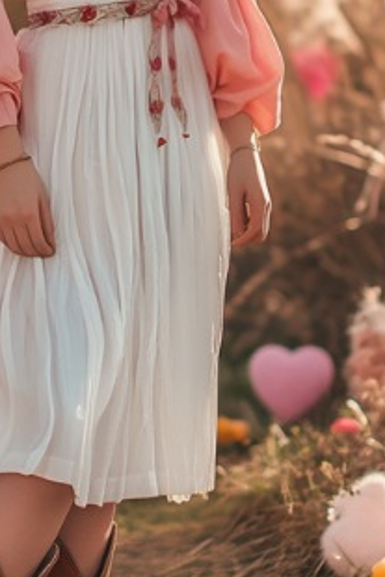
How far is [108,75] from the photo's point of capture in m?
2.78

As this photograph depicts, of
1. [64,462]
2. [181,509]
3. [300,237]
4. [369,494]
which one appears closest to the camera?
[64,462]

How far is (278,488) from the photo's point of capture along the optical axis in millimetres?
4240

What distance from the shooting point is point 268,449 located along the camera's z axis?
441 centimetres

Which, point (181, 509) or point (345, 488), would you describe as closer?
point (345, 488)

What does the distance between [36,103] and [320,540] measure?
1428mm

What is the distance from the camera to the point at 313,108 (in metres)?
5.75

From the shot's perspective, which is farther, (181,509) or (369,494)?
(181,509)

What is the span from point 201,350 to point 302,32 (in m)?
3.05

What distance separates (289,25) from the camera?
6119mm

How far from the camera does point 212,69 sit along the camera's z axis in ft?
9.64

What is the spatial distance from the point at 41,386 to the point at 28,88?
1.58 feet

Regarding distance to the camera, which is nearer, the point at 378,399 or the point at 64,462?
the point at 64,462

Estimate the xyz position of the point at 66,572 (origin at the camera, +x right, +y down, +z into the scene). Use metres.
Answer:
(-0.20, 0.45, 2.88)

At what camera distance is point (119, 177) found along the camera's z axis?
9.02 feet

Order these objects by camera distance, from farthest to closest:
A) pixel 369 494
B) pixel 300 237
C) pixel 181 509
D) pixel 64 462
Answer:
pixel 300 237
pixel 181 509
pixel 369 494
pixel 64 462

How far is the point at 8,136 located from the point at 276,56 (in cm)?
54

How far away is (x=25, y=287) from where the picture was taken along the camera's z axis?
2737mm

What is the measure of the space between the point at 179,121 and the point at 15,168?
0.97ft

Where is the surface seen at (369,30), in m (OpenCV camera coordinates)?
(0.58, -0.84, 5.76)

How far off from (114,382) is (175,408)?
0.13 m

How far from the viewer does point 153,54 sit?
2807mm

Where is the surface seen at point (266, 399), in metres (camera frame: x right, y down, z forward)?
(0.20, 0.30, 4.84)
